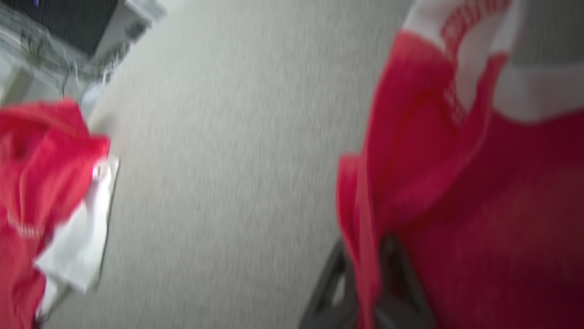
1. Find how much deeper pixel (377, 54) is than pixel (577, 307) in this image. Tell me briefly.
Estimated 12.3 cm.
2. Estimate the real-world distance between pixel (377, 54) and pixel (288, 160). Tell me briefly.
Best guess: 7.1 cm.
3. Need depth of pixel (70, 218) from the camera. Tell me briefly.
Around 36.3 cm.
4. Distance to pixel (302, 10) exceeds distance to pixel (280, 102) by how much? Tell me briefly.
Roughly 4.1 cm farther from the camera.
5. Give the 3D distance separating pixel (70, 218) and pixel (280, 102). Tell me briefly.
approx 21.0 cm
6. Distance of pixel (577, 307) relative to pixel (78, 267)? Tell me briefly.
Straight line: 31.8 cm.
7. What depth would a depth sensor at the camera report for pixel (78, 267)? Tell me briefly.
It's about 32.2 cm away.
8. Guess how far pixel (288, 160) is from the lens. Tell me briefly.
23.1 cm, roughly.
